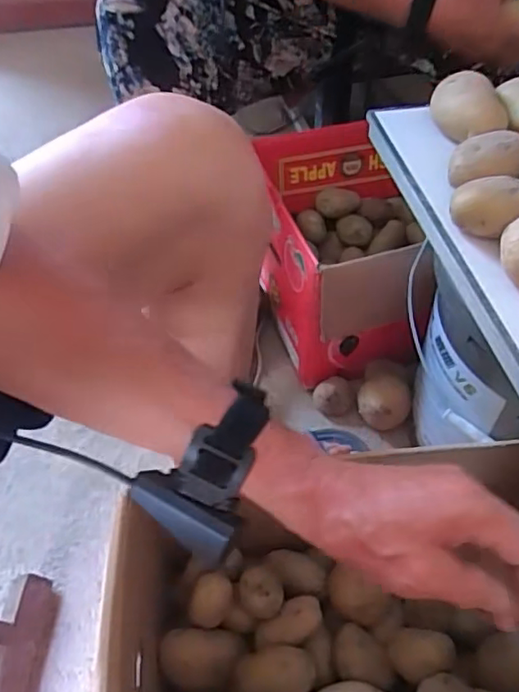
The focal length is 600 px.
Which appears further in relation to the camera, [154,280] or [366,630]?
[366,630]

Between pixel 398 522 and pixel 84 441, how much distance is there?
60.6 cm

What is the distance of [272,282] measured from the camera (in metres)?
0.89

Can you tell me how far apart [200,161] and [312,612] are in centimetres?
43.2

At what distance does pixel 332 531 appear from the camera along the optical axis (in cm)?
32.1

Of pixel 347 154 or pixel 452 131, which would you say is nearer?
pixel 452 131

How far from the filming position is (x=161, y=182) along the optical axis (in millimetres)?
404

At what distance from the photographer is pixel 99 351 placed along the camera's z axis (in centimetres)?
31.7

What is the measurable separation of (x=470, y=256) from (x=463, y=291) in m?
0.03

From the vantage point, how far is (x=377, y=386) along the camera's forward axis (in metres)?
0.79

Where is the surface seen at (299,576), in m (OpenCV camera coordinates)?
(0.044, 0.242, 0.632)

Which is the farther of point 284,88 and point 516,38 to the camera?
point 284,88

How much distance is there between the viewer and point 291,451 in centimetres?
33.3

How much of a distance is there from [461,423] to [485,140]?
11.33 inches

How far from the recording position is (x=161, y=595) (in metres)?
0.65

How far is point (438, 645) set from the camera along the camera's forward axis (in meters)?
0.55

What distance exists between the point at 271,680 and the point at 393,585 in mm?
307

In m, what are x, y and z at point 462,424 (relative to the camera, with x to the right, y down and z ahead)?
(0.216, 0.084, 0.621)

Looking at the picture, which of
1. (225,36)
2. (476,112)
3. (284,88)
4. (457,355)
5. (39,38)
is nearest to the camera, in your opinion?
(476,112)

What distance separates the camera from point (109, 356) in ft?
1.04

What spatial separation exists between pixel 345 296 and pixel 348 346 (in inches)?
5.13

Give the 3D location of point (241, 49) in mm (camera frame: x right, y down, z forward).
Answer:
(-20, -365, 746)

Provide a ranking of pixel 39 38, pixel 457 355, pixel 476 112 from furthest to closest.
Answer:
pixel 39 38 → pixel 457 355 → pixel 476 112
